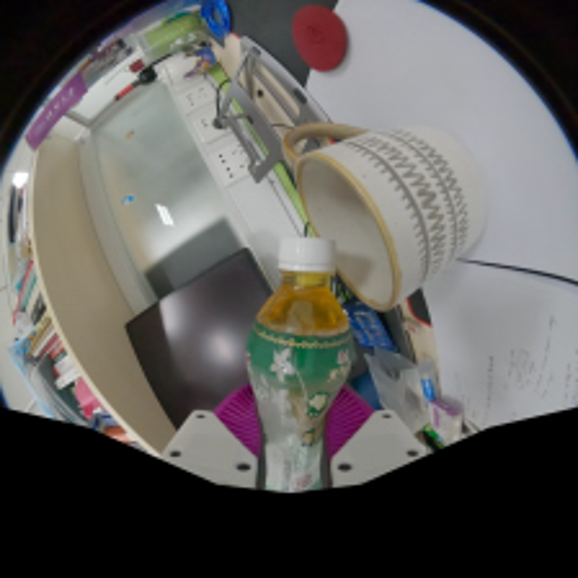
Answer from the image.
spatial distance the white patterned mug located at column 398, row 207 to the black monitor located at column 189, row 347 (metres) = 0.401
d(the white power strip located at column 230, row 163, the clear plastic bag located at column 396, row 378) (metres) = 0.484
